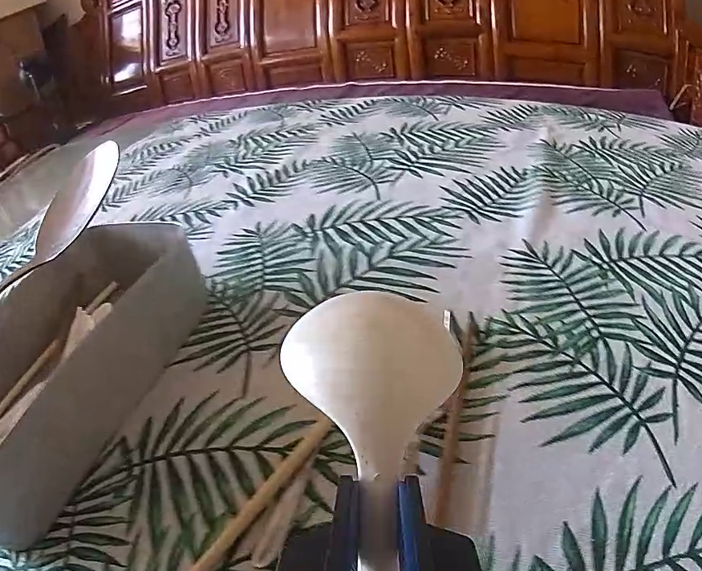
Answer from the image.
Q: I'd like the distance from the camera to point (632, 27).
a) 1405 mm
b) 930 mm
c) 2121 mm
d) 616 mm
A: b
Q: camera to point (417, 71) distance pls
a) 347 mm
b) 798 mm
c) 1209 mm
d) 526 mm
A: c
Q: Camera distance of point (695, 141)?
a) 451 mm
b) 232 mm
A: a
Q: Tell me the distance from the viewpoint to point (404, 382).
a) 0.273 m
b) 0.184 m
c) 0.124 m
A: c
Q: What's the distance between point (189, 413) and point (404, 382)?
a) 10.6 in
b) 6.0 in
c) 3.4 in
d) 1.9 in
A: b
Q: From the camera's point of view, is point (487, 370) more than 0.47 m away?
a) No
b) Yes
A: a
